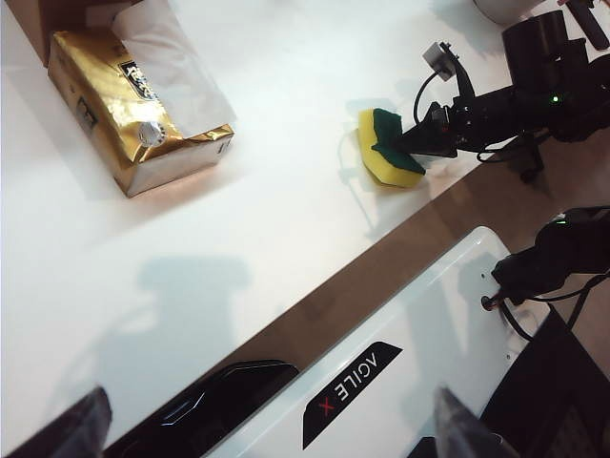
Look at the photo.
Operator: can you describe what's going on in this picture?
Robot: a white table is seen from above at an angle, with a gold pack of tissues on it and a black robot arm at a yellow and green sponge. below the table edge there's a white robot base with a black label, and another black arm is partly in view on the right. blurry gripper fingers show at the bottom of the picture.
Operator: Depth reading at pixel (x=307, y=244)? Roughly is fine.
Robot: 461 mm
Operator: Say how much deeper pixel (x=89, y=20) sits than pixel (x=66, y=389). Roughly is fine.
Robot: 55 mm
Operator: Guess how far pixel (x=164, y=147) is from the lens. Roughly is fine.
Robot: 358 mm
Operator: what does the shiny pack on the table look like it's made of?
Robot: it looks like thin, glossy plastic wrapping in a gold colour.
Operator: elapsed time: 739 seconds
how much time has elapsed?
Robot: 739 seconds
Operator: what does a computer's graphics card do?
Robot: it handles the work of drawing images and video for the screen.
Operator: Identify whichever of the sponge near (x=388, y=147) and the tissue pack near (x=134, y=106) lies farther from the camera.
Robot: The sponge
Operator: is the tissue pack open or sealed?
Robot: it looks open, with a white tissue sticking out of it.
